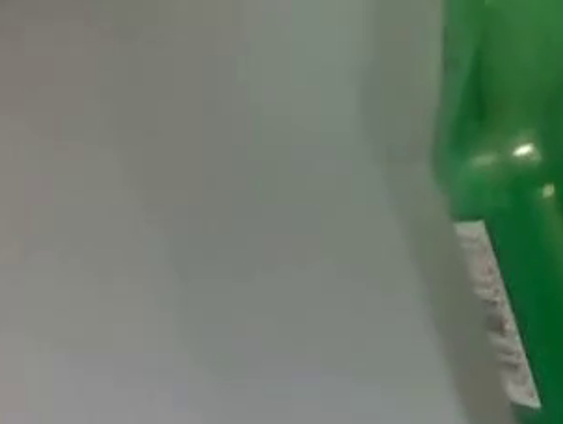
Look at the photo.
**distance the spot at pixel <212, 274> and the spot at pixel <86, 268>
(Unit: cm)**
Roughly 2.4 cm in a straight line.

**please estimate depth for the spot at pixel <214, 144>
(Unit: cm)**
22.7 cm or so.

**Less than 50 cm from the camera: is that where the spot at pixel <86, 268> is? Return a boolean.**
True

